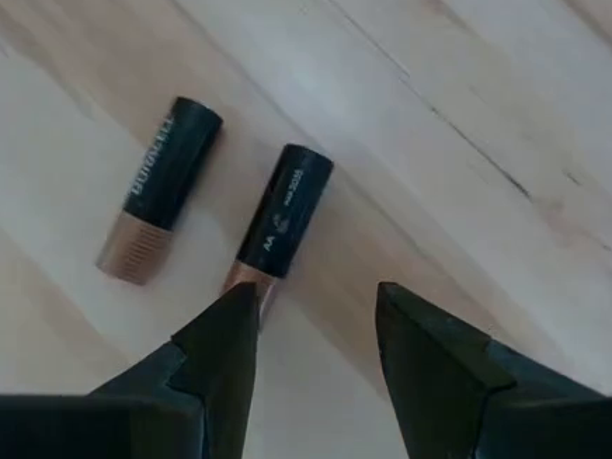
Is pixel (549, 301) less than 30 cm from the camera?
Yes.
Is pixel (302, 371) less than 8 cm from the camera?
No.
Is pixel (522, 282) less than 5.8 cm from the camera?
No.
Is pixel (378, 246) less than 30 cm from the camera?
Yes.
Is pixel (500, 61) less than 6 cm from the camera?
No.
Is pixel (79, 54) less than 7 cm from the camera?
No.
